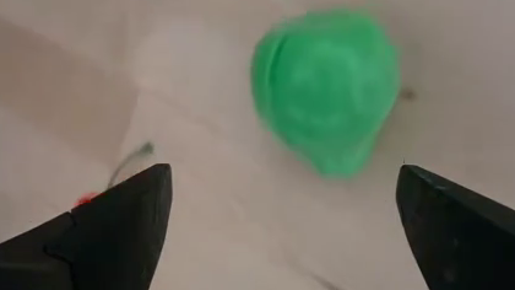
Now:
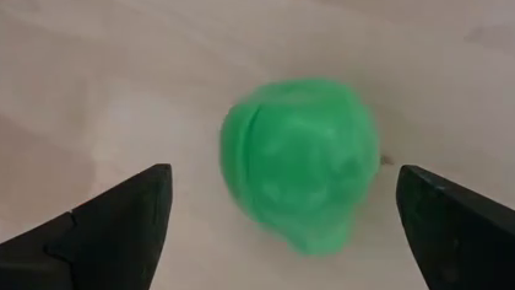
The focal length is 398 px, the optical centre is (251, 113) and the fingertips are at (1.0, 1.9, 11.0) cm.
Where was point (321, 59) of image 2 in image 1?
out of view
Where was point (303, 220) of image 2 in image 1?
[323, 143]
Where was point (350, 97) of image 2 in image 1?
[374, 30]
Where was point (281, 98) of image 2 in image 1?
[307, 31]
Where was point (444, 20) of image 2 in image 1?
out of view
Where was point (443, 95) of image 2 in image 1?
[469, 33]
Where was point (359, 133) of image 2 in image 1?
[381, 66]
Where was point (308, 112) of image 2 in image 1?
[332, 44]
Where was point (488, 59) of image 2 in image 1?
out of view
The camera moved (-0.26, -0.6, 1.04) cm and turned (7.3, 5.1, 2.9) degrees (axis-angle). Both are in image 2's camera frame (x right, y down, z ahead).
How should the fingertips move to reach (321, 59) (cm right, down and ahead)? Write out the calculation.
Match in image 1: out of view, so can't triangulate
Depth ≈ 15.1 cm
Right of the camera = (x − centre x) × depth / focal length = (321 − 251) × 15.1 / 398 = 2.7 cm
Down from the camera = (y − centre y) × depth / focal length = (59 − 113) × 15.1 / 398 = -2.0 cm
From the fingertips = (right, down, depth) − fingertips = (2.7, -2.0, 15.1) − (1.0, 1.9, 11.0) = (1.7, -3.9, 4.1) cm
Between the fingers? no
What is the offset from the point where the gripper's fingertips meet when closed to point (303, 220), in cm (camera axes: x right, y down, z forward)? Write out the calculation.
Match in image 1: (323, 143)
Lens distortion: small
Corrected for the turn = (323, 143) rotated by (-7.3, -5.1, -2.9) degrees = (291, 191)
Parallax in y = 191 − 220 = -29 px
Pixels from centre = 191 − 113 = 78 px
Depth = (focal length × move down − pixels from centre × move ahead) / parallax = (398 × (-0.6) − 78 × 1.04) / (-29) = (-238.8 − 81.12) / (-29) = -319.92 / (-29) = 11.0 cm
Right of the camera = (x − centre x) × depth / focal length = (303 − 251) × 11.0 / 398 = 1.4 cm
Down from the camera = (y − centre y) × depth / focal length = (220 − 113) × 11.0 / 398 = 3.0 cm
From the fingertips = (right, down, depth) − fingertips = (1.4, 3.0, 11.0) − (1.0, 1.9, 11.0) = (0.4, 1.1, 0.0) cm
Between the fingers? maybe
